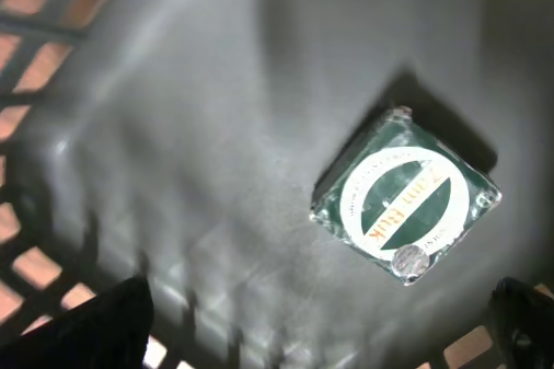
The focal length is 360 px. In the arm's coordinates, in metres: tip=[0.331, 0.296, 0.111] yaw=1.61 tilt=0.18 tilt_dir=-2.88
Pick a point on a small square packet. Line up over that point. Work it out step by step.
Small square packet: at (404, 198)
Spot straight below the gripper: (322, 205)
Offset right in the image ≈ 0.036 m
Offset up in the image ≈ 0.005 m
Image right, in the arm's axes = (cos(yaw), sin(yaw)) = (cos(1.61), sin(1.61)) = (-0.039, 0.999)
Image up, in the arm's axes = (-sin(yaw), cos(yaw)) = (-0.999, -0.039)
Move = offset right · image right + offset up · image up = 0.036 · (-0.039, 0.999) + 0.005 · (-0.999, -0.039) = (-0.006, 0.036) m
Target = tip + move = (0.331, 0.296) + (-0.006, 0.036) = (0.325, 0.332) m
Length of the move = √((-0.006)² + 0.036²) = 0.036 m
Lined up already (within 0.02 m)? 0.036 ≥ 0.02, so no
